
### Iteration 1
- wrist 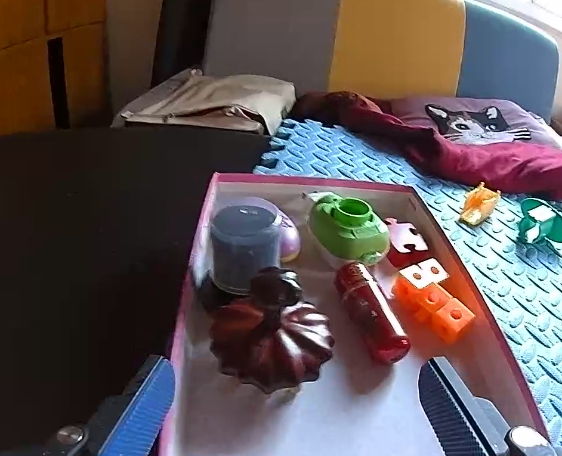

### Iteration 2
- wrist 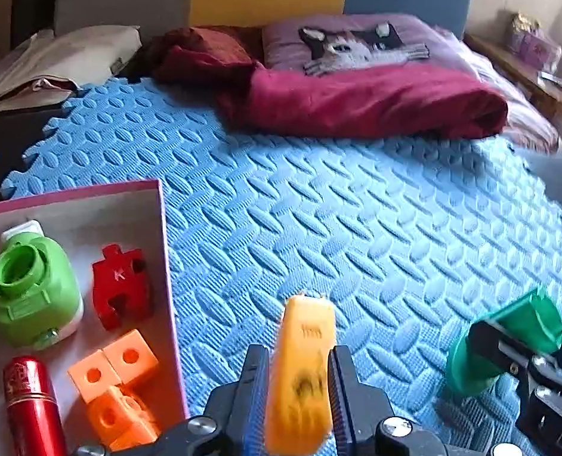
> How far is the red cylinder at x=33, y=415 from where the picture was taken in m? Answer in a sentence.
As far as I can tell, the red cylinder at x=33, y=415 is 0.115 m from the camera.
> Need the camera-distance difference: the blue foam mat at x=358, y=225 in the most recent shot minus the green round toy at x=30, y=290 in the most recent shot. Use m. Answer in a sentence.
Subtracting the depth of the green round toy at x=30, y=290 in the most recent shot from that of the blue foam mat at x=358, y=225 in the most recent shot gives 0.116 m.
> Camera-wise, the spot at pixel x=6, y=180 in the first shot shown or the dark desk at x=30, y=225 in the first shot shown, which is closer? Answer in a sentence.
Of the spot at pixel x=6, y=180 in the first shot shown and the dark desk at x=30, y=225 in the first shot shown, the one in front from the camera's view is the dark desk at x=30, y=225 in the first shot shown.
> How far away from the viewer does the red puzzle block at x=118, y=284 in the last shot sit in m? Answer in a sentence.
Seen from the camera, the red puzzle block at x=118, y=284 in the last shot lies at a depth of 0.178 m.
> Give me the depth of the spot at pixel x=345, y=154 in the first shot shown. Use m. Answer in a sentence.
The spot at pixel x=345, y=154 in the first shot shown has a depth from the camera of 0.464 m.
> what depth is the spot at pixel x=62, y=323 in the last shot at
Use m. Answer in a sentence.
The range from the camera to the spot at pixel x=62, y=323 in the last shot is 0.152 m.
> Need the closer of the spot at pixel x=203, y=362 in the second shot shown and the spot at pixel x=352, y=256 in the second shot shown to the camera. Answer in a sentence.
When the spot at pixel x=203, y=362 in the second shot shown and the spot at pixel x=352, y=256 in the second shot shown are compared by distance to the camera, the closer is the spot at pixel x=203, y=362 in the second shot shown.
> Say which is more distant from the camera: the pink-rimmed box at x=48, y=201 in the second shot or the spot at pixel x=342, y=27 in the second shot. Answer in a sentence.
Of the two, the pink-rimmed box at x=48, y=201 in the second shot and the spot at pixel x=342, y=27 in the second shot, the farther is the spot at pixel x=342, y=27 in the second shot.
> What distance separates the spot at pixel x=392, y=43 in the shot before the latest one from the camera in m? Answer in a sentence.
In camera coordinates, the spot at pixel x=392, y=43 in the shot before the latest one has a depth of 0.920 m.
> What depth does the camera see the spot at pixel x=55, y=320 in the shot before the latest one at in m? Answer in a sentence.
Along the camera's viewing axis, the spot at pixel x=55, y=320 in the shot before the latest one is 0.227 m out.
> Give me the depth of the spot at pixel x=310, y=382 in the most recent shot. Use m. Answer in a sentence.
From where the picture was taken, the spot at pixel x=310, y=382 in the most recent shot is about 0.121 m away.
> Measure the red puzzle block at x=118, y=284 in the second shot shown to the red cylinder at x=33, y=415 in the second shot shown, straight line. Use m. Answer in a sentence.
Going straight from the red puzzle block at x=118, y=284 in the second shot shown to the red cylinder at x=33, y=415 in the second shot shown covers 0.082 m.
